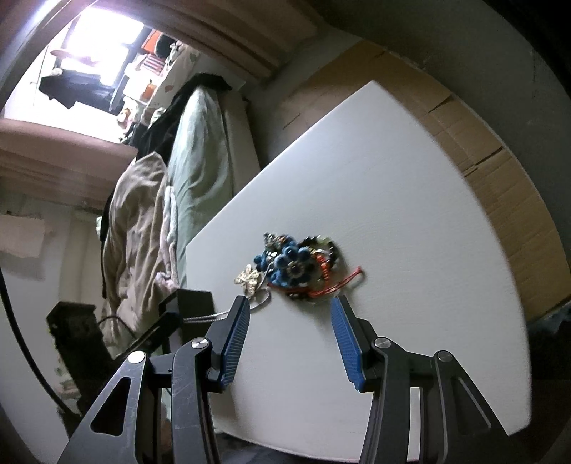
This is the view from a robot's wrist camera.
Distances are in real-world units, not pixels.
- Can you estimate how far the point at x=269, y=281 is from the point at x=298, y=165? Round it.
- 13 cm
- Can you estimate how far the point at x=147, y=105 is from the point at x=233, y=99? Round it.
- 76 cm
- Can you estimate how far the point at x=230, y=408 is from the point at x=109, y=185? Round it.
- 222 cm
- Checking: how far is the point at x=147, y=105 from my camera right now? Round it.
- 115 cm
- Which of these is closer to the viewer: the point at x=233, y=99 or the point at x=269, y=281?
- The point at x=269, y=281
- What distance separates the point at x=298, y=165 from the camera? Round it.
- 24 cm
